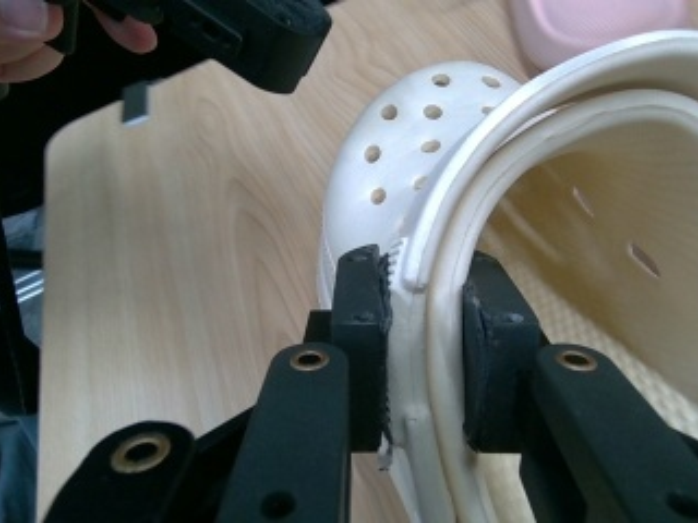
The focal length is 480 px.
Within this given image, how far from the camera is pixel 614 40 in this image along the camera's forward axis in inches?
9.48

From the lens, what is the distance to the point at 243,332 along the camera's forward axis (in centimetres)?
23.5

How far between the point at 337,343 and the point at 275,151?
0.801 ft

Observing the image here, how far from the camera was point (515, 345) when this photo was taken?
73mm

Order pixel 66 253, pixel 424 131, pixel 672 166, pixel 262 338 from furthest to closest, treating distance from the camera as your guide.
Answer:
pixel 66 253 → pixel 262 338 → pixel 424 131 → pixel 672 166

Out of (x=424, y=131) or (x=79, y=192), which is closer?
(x=424, y=131)

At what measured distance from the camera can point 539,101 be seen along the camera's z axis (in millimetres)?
86

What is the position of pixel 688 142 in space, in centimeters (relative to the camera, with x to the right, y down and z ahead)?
(6.9, -2.4, 9.1)

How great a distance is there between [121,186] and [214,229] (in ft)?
0.305

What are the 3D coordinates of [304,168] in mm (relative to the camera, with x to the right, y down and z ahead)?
(-26, -56, 287)

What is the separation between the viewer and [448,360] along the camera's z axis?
0.275 feet

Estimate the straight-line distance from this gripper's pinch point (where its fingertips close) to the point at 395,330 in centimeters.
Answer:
2.8

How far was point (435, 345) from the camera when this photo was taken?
0.084 m

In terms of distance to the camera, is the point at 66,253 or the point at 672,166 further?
the point at 66,253

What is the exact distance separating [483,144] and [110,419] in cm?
21.9

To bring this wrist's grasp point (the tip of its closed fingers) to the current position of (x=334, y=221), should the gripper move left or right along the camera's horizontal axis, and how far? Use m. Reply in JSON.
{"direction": "left", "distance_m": 0.019}

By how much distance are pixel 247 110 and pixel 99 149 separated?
115 mm

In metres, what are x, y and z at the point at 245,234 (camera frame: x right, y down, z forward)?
(-0.058, -0.015, 0.270)

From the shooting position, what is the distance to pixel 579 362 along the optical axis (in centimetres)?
6.9

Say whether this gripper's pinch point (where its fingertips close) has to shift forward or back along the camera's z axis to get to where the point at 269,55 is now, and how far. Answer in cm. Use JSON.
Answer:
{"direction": "forward", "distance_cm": 3.3}

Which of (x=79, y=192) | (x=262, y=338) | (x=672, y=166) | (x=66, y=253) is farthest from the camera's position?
(x=79, y=192)

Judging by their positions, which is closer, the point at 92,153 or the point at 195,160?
the point at 195,160

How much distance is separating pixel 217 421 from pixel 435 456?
0.153 m

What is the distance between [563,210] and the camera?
6.59 inches

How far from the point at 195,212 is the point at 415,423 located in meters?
0.240

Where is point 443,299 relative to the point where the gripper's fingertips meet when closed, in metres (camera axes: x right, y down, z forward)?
(0.002, 0.001, -0.026)

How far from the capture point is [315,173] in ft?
0.924
